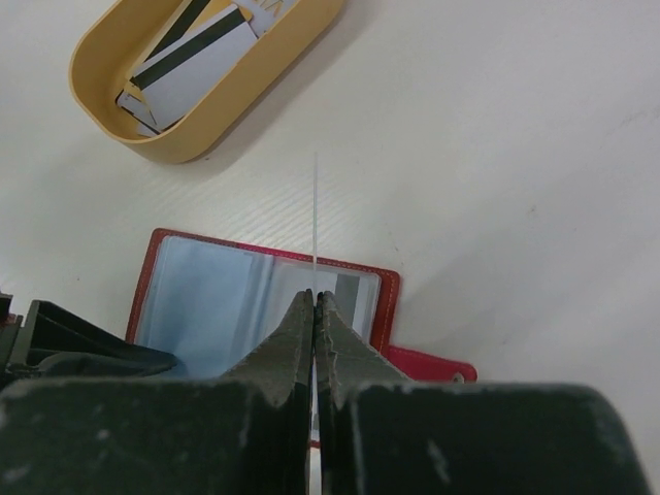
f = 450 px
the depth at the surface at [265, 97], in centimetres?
Approximately 29.6 centimetres
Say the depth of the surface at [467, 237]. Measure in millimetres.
Approximately 255 millimetres
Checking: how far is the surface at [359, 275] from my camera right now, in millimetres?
Approximately 259 millimetres
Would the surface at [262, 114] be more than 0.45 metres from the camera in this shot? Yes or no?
No
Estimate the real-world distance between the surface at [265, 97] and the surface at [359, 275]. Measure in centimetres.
Approximately 13.6 centimetres
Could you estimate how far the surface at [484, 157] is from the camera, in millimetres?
Approximately 263 millimetres
